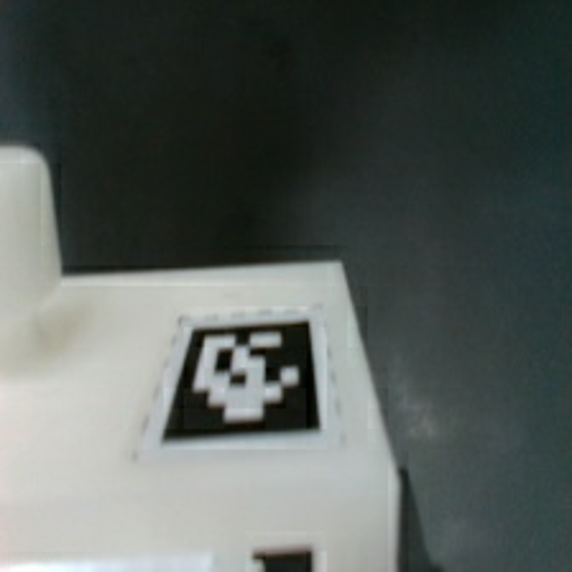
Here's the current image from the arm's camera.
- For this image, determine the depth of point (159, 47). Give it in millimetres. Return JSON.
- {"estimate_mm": 117}
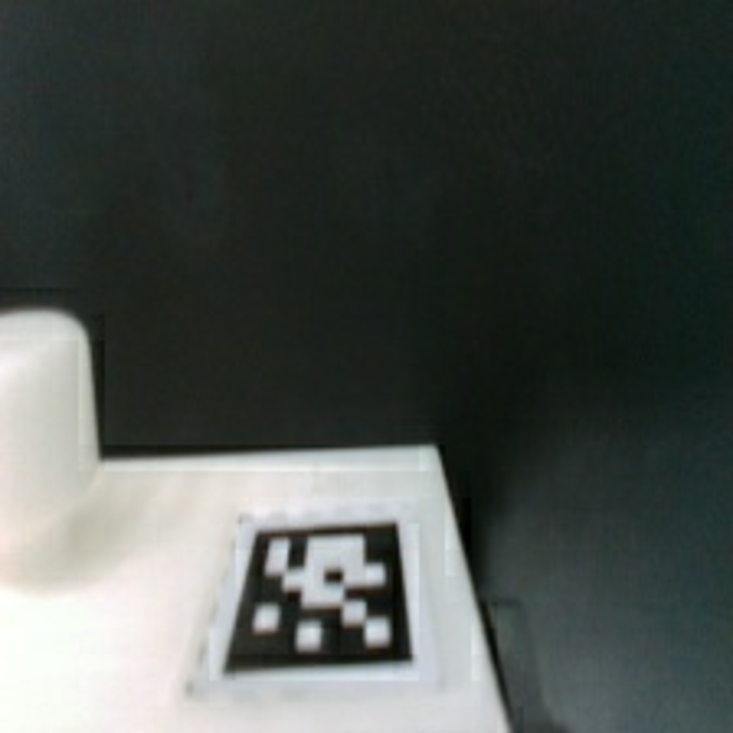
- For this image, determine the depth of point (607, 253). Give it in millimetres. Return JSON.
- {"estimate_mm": 88}
